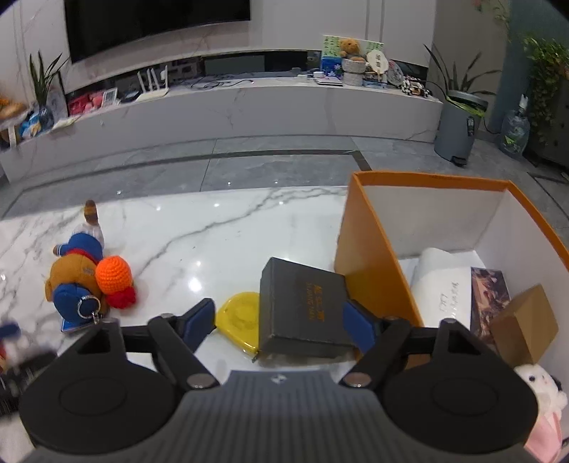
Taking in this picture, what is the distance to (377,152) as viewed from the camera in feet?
4.367

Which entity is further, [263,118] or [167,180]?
[263,118]

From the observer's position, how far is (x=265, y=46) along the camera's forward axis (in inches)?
49.65

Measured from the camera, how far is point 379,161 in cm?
126.1

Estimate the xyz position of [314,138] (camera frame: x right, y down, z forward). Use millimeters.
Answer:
(192, -569, 1418)

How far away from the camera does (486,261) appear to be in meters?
0.272

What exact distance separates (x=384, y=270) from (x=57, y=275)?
292 millimetres

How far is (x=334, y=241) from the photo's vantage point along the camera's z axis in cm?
31.1

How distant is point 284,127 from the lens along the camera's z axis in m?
1.407

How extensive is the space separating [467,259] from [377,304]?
21.6 centimetres

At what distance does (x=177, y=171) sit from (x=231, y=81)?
63.9 cm

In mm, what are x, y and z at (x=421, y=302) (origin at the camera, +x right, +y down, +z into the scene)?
(120, 52, 200)

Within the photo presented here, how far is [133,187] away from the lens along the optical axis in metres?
1.116

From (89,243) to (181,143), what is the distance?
1336mm

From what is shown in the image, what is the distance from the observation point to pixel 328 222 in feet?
1.095

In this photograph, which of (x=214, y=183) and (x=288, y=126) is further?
(x=288, y=126)

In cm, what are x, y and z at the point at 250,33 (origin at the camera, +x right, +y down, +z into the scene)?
(-16.9, -118.6, 119.3)

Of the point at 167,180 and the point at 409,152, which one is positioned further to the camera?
the point at 409,152

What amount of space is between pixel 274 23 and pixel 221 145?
0.800 meters

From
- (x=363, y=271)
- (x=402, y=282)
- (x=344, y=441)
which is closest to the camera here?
(x=344, y=441)

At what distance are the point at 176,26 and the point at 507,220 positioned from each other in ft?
5.354

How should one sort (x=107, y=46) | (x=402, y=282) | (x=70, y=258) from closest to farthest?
(x=402, y=282) → (x=70, y=258) → (x=107, y=46)

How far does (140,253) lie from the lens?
0.977 feet
